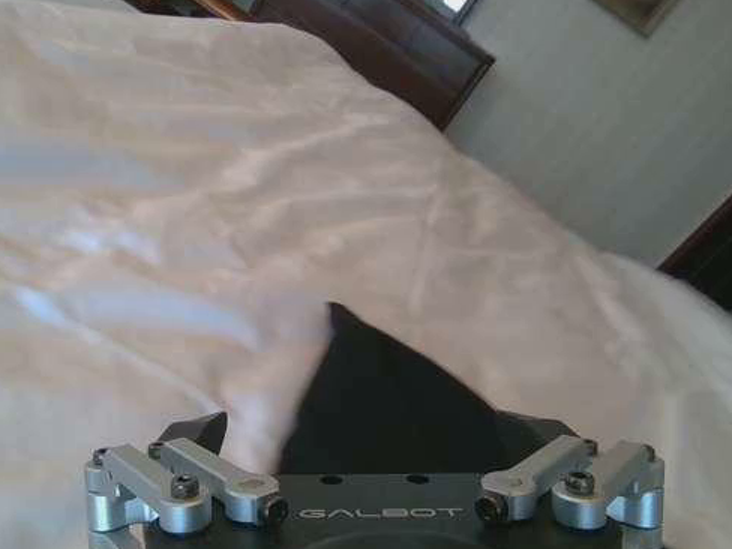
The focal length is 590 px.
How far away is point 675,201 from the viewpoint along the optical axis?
347.6 centimetres

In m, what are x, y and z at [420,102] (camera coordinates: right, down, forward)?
(0.273, -0.865, 3.024)

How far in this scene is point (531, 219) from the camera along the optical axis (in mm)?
1313

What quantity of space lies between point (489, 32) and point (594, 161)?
0.94 metres

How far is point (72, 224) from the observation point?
336mm

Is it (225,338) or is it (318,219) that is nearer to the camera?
(225,338)

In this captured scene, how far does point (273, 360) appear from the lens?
351 millimetres

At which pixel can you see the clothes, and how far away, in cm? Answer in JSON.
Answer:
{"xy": [381, 393], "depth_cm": 37.8}

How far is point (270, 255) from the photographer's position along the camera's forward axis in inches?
17.56

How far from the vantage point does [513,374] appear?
55.5 cm

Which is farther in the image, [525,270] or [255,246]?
[525,270]

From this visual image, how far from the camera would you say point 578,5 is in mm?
3194

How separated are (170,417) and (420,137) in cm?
103.8

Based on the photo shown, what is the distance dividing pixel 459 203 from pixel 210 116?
486mm

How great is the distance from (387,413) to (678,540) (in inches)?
12.96

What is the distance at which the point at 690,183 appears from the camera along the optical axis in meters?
3.44

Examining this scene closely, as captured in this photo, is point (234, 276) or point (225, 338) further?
point (234, 276)

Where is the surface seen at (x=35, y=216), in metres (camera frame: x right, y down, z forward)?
(-0.186, -0.033, 0.322)
